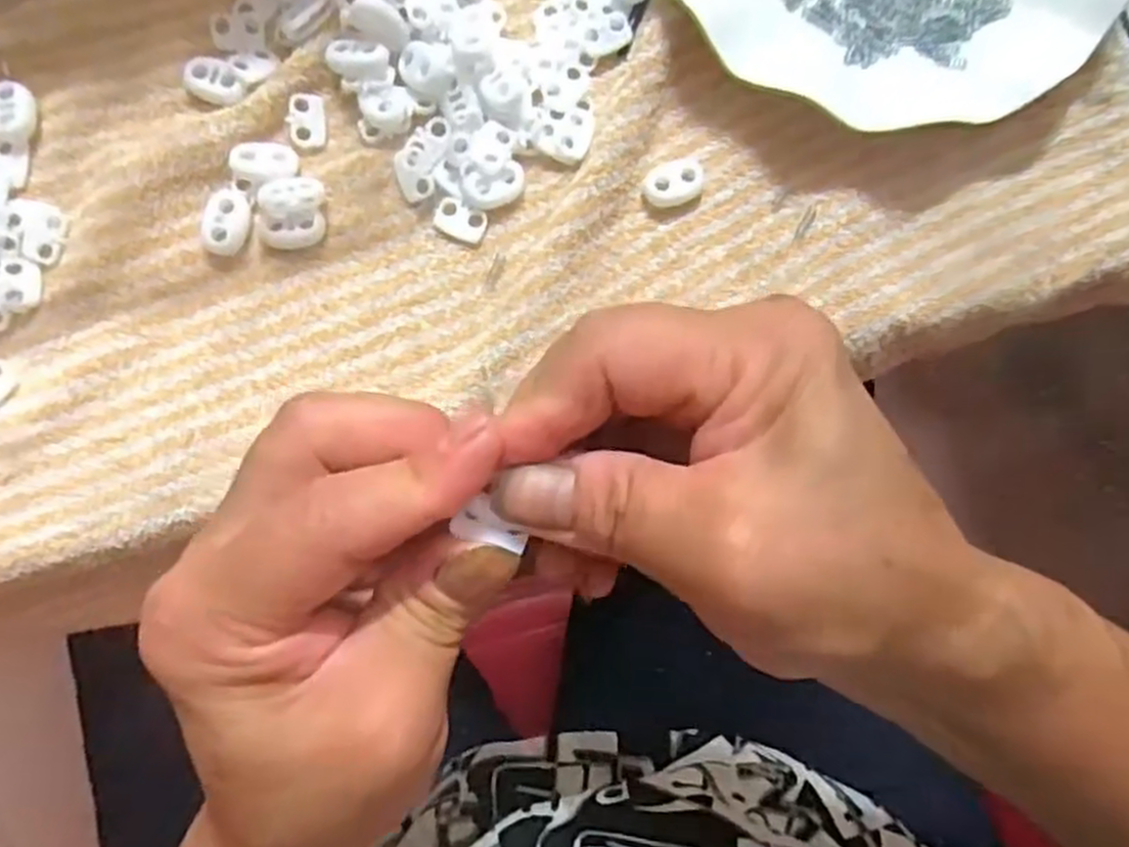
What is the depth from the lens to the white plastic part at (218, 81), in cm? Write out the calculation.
Edge pixels: (182, 83), (245, 84)
Actual size across the line of sight: about 2.2 cm
Apparent size = sqrt((245 - 182)^2 + (84 - 83)^2) = 63 px
Focal length: about 820 px
Depth = focal length * actual size / apparent size = 820 * 2.2 / 63 = 28.6 cm
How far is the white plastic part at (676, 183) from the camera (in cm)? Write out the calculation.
Edge pixels: (641, 183), (703, 183)
Actual size across the line of sight: about 2.2 cm
Apparent size = 703 - 641 = 62 px
Depth = focal length * actual size / apparent size = 820 * 2.2 / 62 = 29.1 cm
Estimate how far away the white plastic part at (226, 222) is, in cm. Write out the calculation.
Edge pixels: (226, 187), (226, 256)
Actual size across the line of sight: about 2.4 cm
Apparent size = 256 - 187 = 69 px
Depth = focal length * actual size / apparent size = 820 * 2.4 / 69 = 28.5 cm
